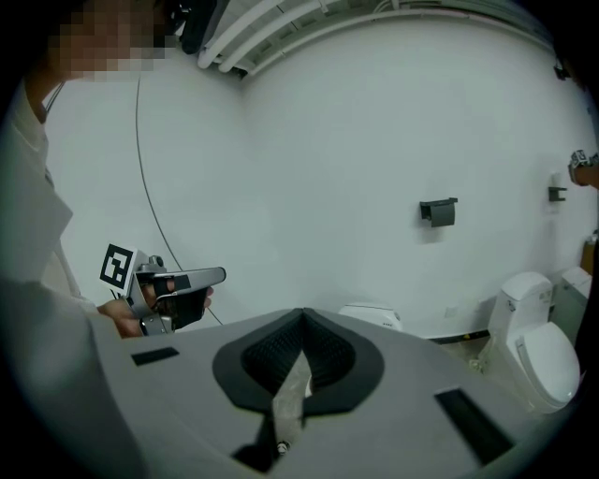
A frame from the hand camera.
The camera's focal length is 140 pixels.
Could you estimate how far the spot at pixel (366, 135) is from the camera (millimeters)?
approx. 661 mm

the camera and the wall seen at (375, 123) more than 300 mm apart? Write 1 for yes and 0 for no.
1

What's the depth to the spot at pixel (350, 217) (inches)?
approx. 33.1 in

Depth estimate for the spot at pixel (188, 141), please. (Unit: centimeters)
approx. 59.3 cm

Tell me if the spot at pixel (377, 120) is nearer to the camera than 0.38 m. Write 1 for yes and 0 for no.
0

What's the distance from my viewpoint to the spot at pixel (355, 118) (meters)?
approx. 0.657 m

